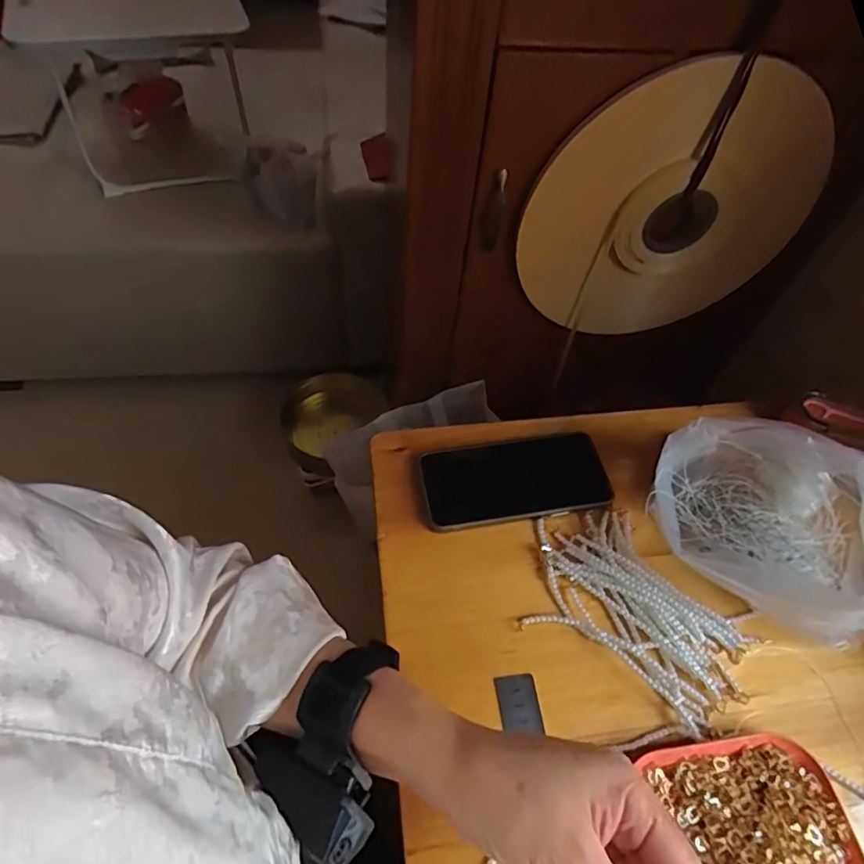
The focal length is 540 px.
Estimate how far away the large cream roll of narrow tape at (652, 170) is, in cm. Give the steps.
Endpoints: (532, 305), (814, 81)
Physical size ≈ 45.8 cm
Size in pixels = √((814 − 532)² + (305 − 81)²) = 360 px
Distance = focal length × physical size / size in pixels = 540 × 45.8 / 360 = 68.7 cm
